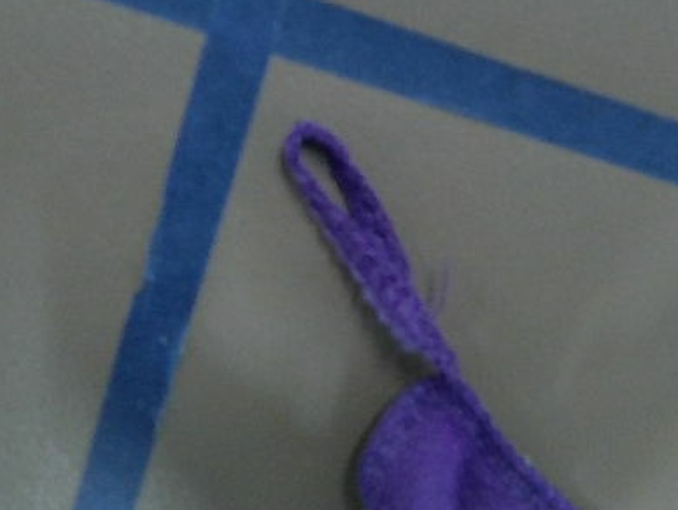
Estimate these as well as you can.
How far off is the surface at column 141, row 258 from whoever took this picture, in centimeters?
13.1 centimeters.

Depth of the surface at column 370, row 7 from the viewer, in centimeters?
12.3 centimeters.

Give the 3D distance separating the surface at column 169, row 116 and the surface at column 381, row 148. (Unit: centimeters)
3.4 centimeters.

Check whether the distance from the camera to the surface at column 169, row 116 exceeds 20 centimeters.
No.

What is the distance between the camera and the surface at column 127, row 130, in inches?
4.9 inches.

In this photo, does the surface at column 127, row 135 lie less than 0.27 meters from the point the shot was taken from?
Yes.

